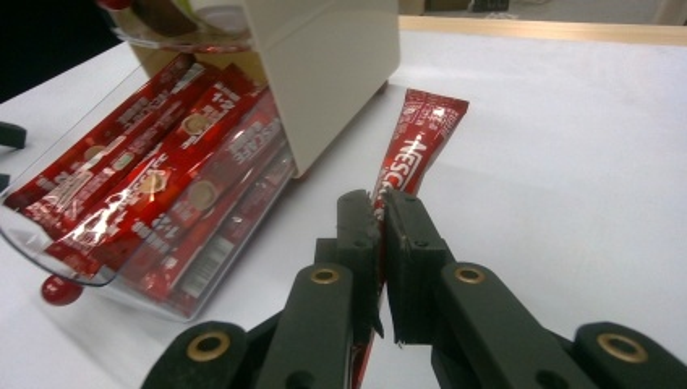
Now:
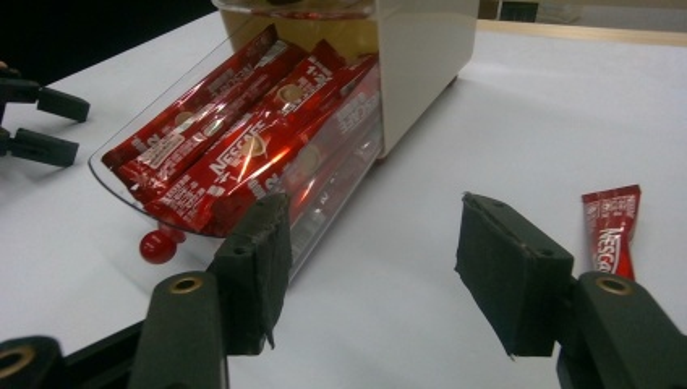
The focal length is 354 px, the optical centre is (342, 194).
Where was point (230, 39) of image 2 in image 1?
[143, 66]
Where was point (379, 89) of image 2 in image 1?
[278, 116]
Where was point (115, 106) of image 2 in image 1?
[56, 129]
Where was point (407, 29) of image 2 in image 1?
[302, 54]
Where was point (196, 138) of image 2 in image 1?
[108, 172]
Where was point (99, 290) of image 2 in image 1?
[16, 331]
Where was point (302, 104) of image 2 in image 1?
[202, 135]
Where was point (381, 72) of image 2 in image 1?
[275, 100]
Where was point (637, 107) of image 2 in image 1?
[555, 109]
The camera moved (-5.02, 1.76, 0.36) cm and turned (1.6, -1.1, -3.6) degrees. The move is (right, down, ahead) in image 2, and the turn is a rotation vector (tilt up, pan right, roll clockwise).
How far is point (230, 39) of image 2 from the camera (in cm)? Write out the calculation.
Same point in image 1: (143, 66)
Lens distortion: small
With the camera's turn undone = (143, 66) rotated by (-1.6, 1.1, 3.6) degrees = (162, 67)
Shift in x = 162 − 230 = -68 px
Pixels from centre = 162 − 342 = -180 px
Depth = (focal length × move right − pixels from centre × move ahead) ÷ shift = (354 × (-5.02) − (-180) × 0.36) ÷ (-68) = (-1777.08 − (-64.8)) ÷ (-68) = -1712.28 ÷ (-68) = 25.2 cm
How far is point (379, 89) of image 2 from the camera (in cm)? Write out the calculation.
Same point in image 1: (278, 116)
Lens distortion: small
With the camera's turn undone = (278, 116) rotated by (-1.6, 1.1, 3.6) degrees = (290, 123)
Shift in x = 290 − 379 = -89 px
Pixels from centre = 290 − 342 = -52 px
Depth = (focal length × move right − pixels from centre × move ahead) ÷ shift = (354 × (-5.02) − (-52) × 0.36) ÷ (-89) = (-1777.08 − (-18.72)) ÷ (-89) = -1758.36 ÷ (-89) = 19.8 cm
